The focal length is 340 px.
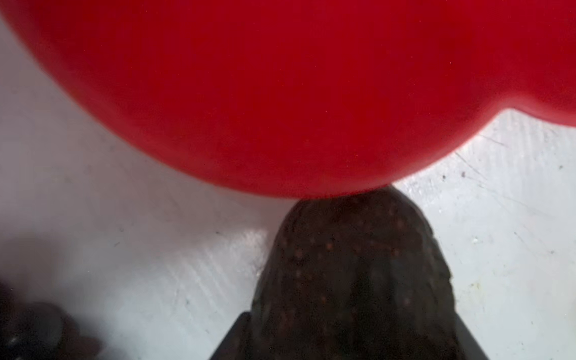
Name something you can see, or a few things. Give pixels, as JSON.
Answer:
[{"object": "red dish", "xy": [329, 27]}, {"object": "avocado", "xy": [352, 258]}]

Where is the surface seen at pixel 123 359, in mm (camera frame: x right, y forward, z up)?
(-59, 147, -62)

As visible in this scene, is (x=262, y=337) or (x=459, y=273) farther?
(x=459, y=273)

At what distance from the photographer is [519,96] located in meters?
0.059

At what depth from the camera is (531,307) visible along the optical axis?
0.478 ft

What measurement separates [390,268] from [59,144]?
10.4 centimetres

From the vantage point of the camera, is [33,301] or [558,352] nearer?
[33,301]

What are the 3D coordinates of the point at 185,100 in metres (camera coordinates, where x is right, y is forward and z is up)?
(-0.018, 0.064, 0.014)

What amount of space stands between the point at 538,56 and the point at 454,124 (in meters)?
0.027

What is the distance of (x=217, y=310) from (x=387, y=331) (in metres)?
0.088

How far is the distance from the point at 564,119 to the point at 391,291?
0.048 m

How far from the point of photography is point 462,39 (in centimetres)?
7.0

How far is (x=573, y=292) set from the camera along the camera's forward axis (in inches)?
5.65

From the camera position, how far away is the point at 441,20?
7.4cm

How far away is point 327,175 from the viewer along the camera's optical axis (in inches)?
2.52

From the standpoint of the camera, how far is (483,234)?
0.427ft

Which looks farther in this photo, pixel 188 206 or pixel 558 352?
pixel 558 352

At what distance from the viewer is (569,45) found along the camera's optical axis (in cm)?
6.5
